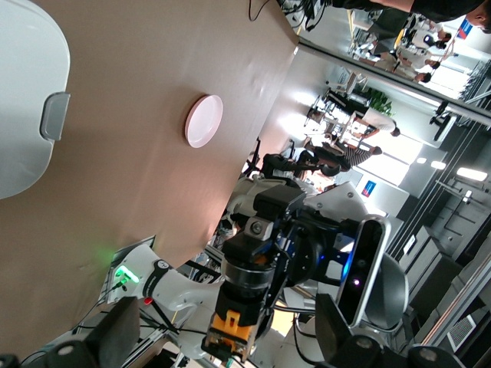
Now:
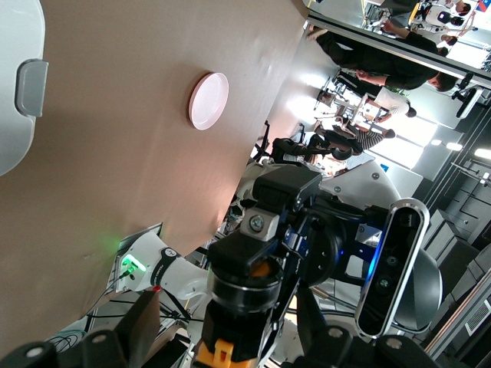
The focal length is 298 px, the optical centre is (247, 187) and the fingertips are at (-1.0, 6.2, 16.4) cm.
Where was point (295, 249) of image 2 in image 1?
[284, 249]
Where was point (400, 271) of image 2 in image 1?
[368, 272]
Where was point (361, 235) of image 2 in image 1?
[339, 244]
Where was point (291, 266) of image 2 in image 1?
[281, 265]
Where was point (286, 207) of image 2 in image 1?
[278, 216]
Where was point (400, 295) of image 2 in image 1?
[369, 292]
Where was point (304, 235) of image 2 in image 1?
[291, 240]
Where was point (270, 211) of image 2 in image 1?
[266, 219]
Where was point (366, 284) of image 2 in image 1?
[341, 283]
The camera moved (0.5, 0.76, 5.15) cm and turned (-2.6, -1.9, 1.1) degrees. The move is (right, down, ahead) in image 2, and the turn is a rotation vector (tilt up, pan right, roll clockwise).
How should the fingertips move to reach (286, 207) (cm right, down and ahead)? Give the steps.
Same point in image 1: (278, 216)
Lens distortion: small
With the camera's turn undone = (278, 216) rotated by (2.6, 1.9, -1.1) degrees = (288, 202)
Shift in y = 202 - 207 = -5 px, too small to triangulate
Depth: about 19.9 cm
Right of the camera = (x - centre x) * depth / focal length = (286 - 247) * 19.9 / 298 = 2.6 cm
Down from the camera = (y - centre y) * depth / focal length = (207 - 187) * 19.9 / 298 = 1.3 cm
From the fingertips = (right, down, depth) - fingertips = (2.6, 1.3, 19.9) - (-1.0, 6.2, 16.4) = (3.6, -4.9, 3.5) cm
Between the fingers? no
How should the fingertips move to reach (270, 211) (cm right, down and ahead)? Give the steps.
Same point in image 1: (266, 219)
Lens distortion: small
With the camera's turn undone = (266, 219) rotated by (2.6, 1.9, -1.1) degrees = (276, 205)
Shift in x = 276 - 270 = 6 px, too small to triangulate
Depth: about 19.7 cm
Right of the camera = (x - centre x) * depth / focal length = (270 - 247) * 19.7 / 298 = 1.5 cm
Down from the camera = (y - centre y) * depth / focal length = (211 - 187) * 19.7 / 298 = 1.6 cm
From the fingertips = (right, down, depth) - fingertips = (1.5, 1.6, 19.7) - (-1.0, 6.2, 16.4) = (2.5, -4.6, 3.3) cm
Between the fingers? no
